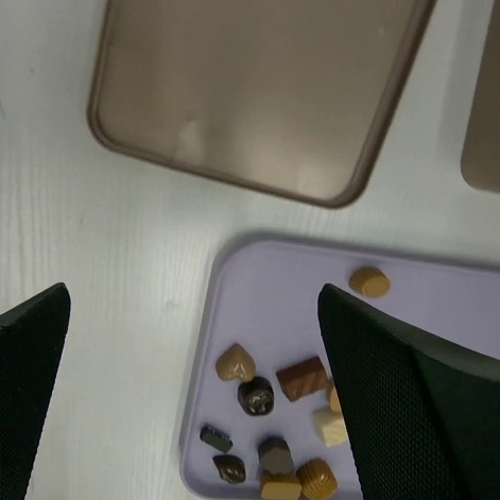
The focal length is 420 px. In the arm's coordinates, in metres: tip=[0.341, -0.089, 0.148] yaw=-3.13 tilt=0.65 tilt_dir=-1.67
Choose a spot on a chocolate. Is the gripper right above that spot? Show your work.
Chocolate: pixel (255, 394)
Spot straight below the gripper: (177, 227)
Error right in the image ≈ 0.056 m
Error up in the image ≈ -0.123 m
Image right, in the arm's axes = (cos(yaw), sin(yaw)) = (cos(-3.13), sin(-3.13)) = (-1.000, -0.012)
Image up, in the arm's axes = (-sin(yaw), cos(yaw)) = (0.012, -1.000)
Move = error right * image right + error up * image up = 0.056 * (-1.000, -0.012) + (-0.123) * (0.012, -1.000) = (-0.057, 0.122) m
Target = tip + move = (0.341, -0.089) + (-0.057, 0.122) = (0.284, 0.033) m
Length of the move = sqrt((-0.057)^2 + 0.122^2) = 0.135 m
Lined up (within 0.02 m)? 0.135 >= 0.02, so no
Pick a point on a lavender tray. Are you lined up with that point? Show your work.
Lavender tray: pixel (261, 306)
Spot straight below the gripper: (177, 227)
Error right in the image ≈ 0.059 m
Error up in the image ≈ -0.058 m
Image right, in the arm's axes = (cos(yaw), sin(yaw)) = (cos(-3.13), sin(-3.13)) = (-1.000, -0.012)
Image up, in the arm's axes = (-sin(yaw), cos(yaw)) = (0.012, -1.000)
Move = error right * image right + error up * image up = 0.059 * (-1.000, -0.012) + (-0.058) * (0.012, -1.000) = (-0.060, 0.057) m
Target = tip + move = (0.341, -0.089) + (-0.060, 0.057) = (0.281, -0.032) m
Length of the move = sqrt((-0.060)^2 + 0.057^2) = 0.083 m
Lined up (within 0.02 m)? 0.083 >= 0.02, so no
